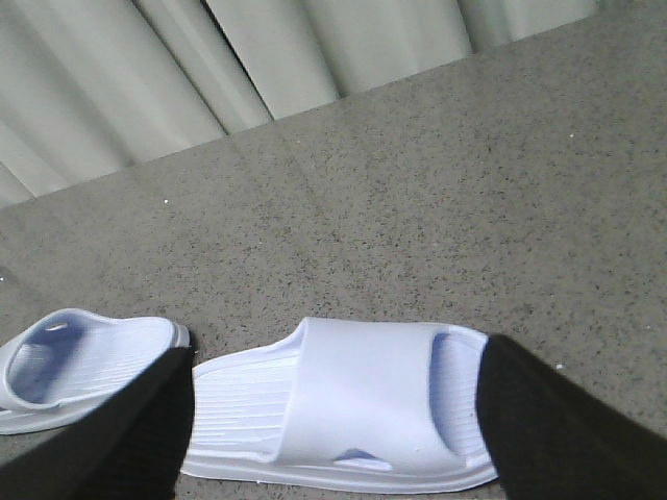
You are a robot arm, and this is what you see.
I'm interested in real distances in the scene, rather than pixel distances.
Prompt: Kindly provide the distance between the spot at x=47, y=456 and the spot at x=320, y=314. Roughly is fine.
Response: about 329 mm

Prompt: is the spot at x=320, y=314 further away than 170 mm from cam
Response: yes

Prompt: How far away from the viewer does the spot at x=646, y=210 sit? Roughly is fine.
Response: about 346 mm

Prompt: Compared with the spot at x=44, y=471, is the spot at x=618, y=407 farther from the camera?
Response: yes

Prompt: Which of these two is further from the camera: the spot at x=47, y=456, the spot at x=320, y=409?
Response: the spot at x=320, y=409

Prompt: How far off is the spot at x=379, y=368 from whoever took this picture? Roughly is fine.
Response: about 283 mm

